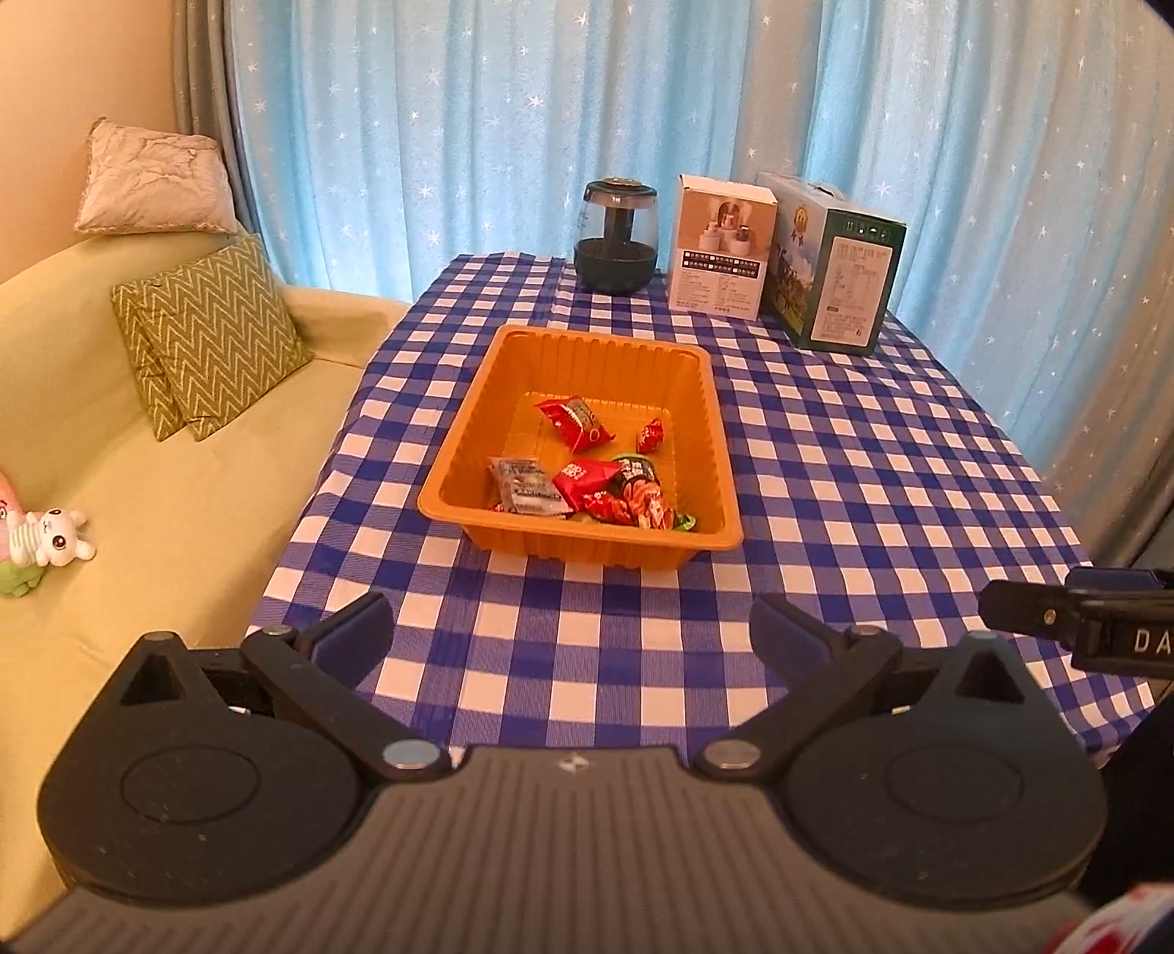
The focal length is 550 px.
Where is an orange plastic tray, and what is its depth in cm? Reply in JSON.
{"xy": [633, 382], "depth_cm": 55.7}
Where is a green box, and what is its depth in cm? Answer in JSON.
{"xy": [833, 249], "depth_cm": 60.4}
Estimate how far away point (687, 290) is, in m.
0.749
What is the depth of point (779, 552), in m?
0.421
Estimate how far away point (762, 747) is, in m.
0.060
